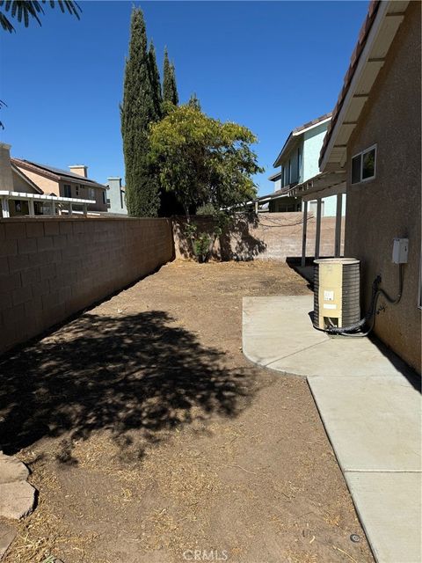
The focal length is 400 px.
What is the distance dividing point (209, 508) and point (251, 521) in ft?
0.92

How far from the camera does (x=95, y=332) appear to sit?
6801mm

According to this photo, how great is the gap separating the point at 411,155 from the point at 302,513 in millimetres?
3870

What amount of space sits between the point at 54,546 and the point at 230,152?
1519 cm

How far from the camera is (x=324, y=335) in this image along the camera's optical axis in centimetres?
608

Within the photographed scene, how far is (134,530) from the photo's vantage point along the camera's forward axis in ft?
7.98

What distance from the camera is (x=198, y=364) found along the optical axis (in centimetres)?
521

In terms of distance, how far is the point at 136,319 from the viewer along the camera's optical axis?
303 inches

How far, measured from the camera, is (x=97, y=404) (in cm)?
410

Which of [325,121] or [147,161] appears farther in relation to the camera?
[325,121]

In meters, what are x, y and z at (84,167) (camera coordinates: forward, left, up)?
(49.88, 15.58, 14.06)

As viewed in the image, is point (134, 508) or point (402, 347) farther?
point (402, 347)

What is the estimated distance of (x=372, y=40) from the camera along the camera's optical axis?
4852 mm

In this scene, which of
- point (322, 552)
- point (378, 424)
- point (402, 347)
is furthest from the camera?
point (402, 347)

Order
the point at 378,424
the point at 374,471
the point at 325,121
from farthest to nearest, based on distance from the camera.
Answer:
the point at 325,121, the point at 378,424, the point at 374,471

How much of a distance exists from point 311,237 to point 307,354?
41.2 ft

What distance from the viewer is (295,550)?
2.27 meters

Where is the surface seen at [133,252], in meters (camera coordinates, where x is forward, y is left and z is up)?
(12.45, 2.40, 0.91)

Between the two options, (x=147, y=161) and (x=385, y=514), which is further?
(x=147, y=161)

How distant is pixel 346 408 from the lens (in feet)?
12.4

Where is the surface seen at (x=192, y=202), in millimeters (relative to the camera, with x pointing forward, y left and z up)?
(17109, 801, 3333)

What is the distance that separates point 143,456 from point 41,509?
821mm

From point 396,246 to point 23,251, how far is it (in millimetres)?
5241
